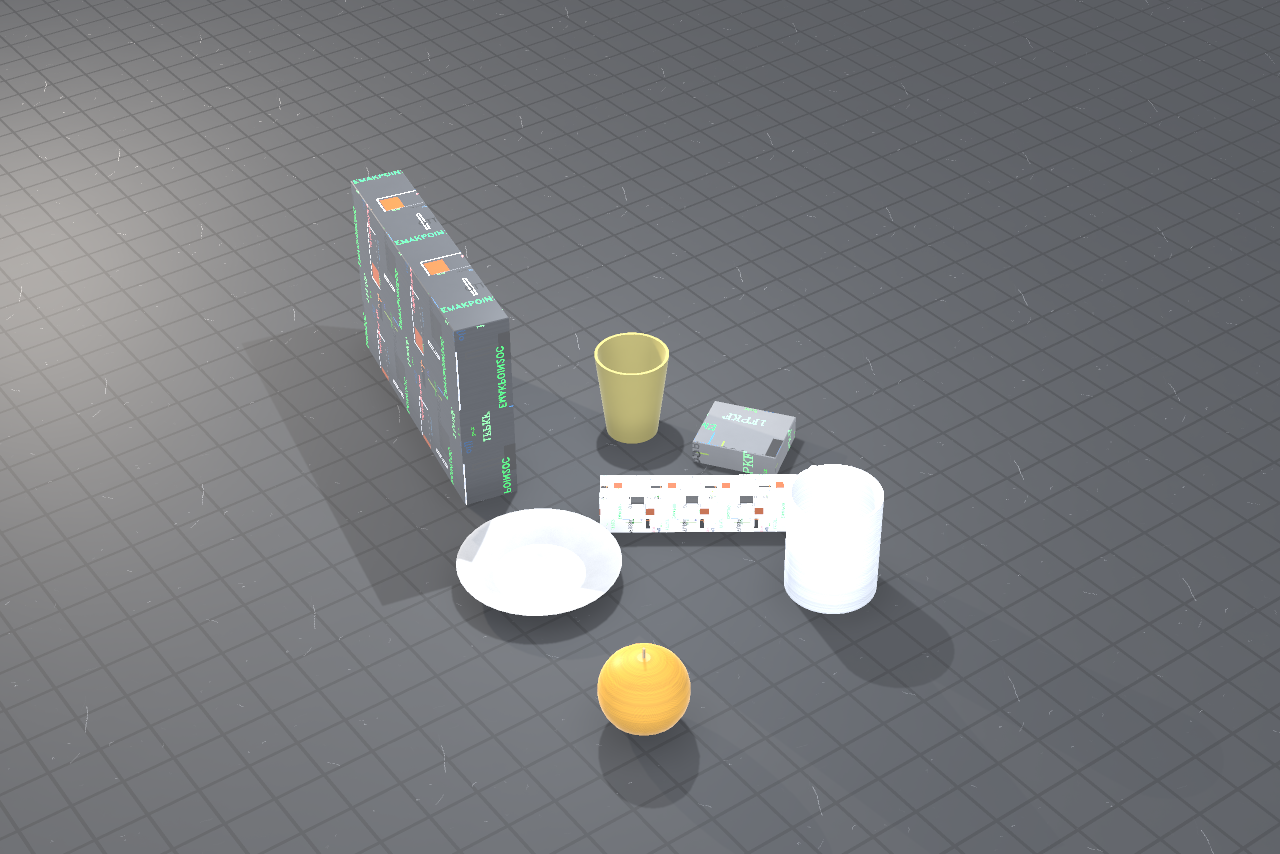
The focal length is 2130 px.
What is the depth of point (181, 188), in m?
2.612
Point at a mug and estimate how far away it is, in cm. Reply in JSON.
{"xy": [831, 549], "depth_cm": 193.4}
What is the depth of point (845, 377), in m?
2.285
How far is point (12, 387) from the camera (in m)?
2.277
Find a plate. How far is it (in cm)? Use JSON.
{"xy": [539, 562], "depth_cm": 203.5}
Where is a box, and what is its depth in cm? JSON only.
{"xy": [436, 336], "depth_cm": 205.0}
